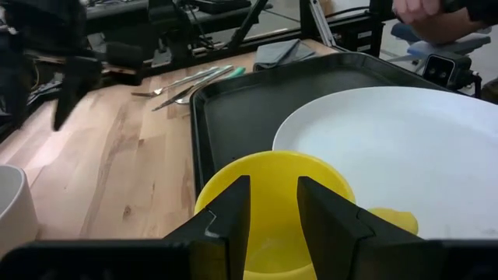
Prompt: Is the plate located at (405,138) inside 40 cm of the manipulator's finger tips?
Response: Yep.

